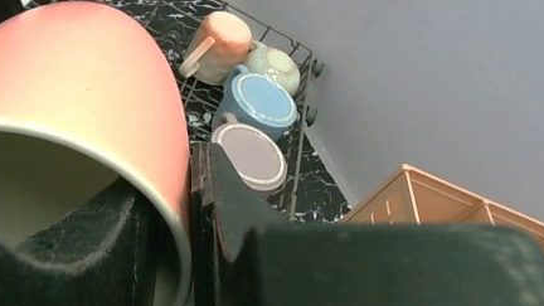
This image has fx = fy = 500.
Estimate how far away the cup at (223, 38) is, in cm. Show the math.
Actual size ≈ 11.5 cm
Edge pixels: (202, 80), (235, 15)
Apparent size = √((235 - 202)² + (80 - 15)²) = 73 px
Distance = focal length · actual size / apparent size = 500 · 11.5 / 73 = 78.8 cm
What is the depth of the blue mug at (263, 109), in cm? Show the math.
Actual size ≈ 10.4 cm
Edge pixels: (224, 96), (295, 120)
Apparent size = √((295 - 224)² + (120 - 96)²) = 75 px
Distance = focal length · actual size / apparent size = 500 · 10.4 / 75 = 69.3 cm
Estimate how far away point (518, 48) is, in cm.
59.2
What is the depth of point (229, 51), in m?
0.751
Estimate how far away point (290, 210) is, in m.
0.651
